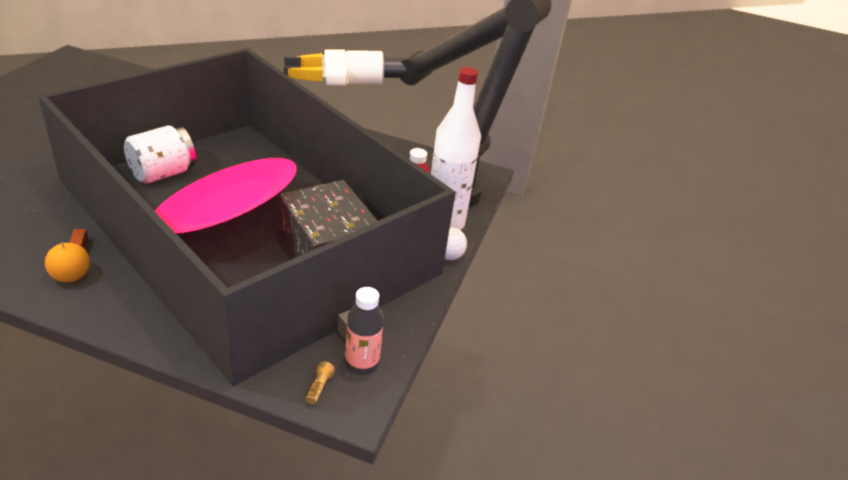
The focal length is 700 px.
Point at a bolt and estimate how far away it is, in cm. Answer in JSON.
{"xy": [320, 381], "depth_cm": 95.7}
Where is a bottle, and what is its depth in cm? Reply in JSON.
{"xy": [458, 146], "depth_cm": 116.7}
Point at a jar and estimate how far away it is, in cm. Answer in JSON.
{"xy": [159, 153], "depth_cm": 125.2}
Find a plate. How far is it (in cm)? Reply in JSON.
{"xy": [226, 194], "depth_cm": 124.5}
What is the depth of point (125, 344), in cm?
99.6
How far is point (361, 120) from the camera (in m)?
3.06
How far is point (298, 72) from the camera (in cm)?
140.3
